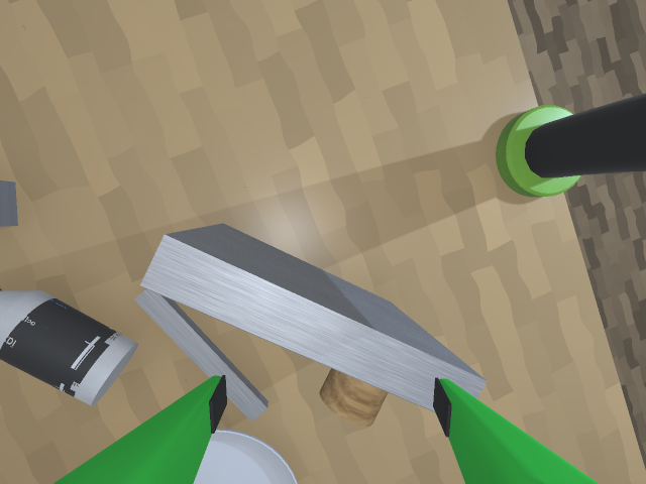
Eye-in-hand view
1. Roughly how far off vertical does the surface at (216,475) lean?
90°.
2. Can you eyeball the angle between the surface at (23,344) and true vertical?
83°.
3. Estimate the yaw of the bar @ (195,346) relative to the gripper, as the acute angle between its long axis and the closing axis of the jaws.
50°.
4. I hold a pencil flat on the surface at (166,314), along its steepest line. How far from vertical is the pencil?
90°.
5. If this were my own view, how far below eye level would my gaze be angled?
82°.
